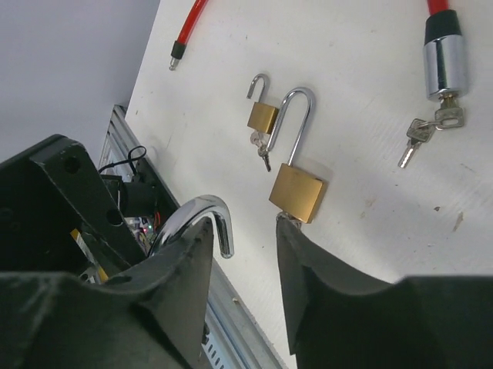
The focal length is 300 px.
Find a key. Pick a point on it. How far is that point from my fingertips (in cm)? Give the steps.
Where the fingertips would meet: at (244, 222), depth ≈ 14.9 cm
Key: at (420, 132), depth ≈ 23.6 cm
Forward = object depth − fingertip depth = 23.6 − 14.9 = 8.7 cm
Right of the fingertips ≈ 13.9 cm
Down from the fingertips ≈ -6.1 cm
Distance = √(forward² + right² + down²) = √(8.7² + 13.9² + (-6.1)²) = 17.5 cm
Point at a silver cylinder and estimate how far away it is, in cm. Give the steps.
Pixel: (445, 73)
Edges: (442, 38), (447, 93)
Size in pixels = √((447 − 442)² + (93 − 38)²) = 55 px
True size ≈ 4.0 cm
Distance from the camera = focal length × true size / size in pixels = 300 × 4.0 / 55 = 21.8 cm
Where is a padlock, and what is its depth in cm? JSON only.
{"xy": [263, 117], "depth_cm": 35.0}
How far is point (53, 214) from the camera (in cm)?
15.0
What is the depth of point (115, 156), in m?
0.705
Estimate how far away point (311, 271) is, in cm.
8.0
